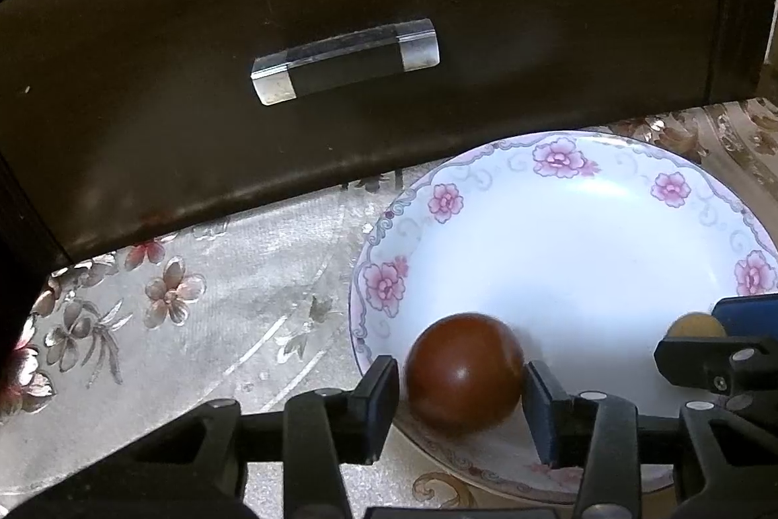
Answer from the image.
How wide do my fingers need to spread to hold the dark red round fruit at 465,365? Write numbers in words. -> three centimetres
Between the dark red round fruit at 465,365 and the white plate at 587,240, what's closest to the camera? -> the dark red round fruit
Please give distance of the dark red round fruit at 465,365 from the white plate at 587,240. Write numbers in words. -> twelve centimetres
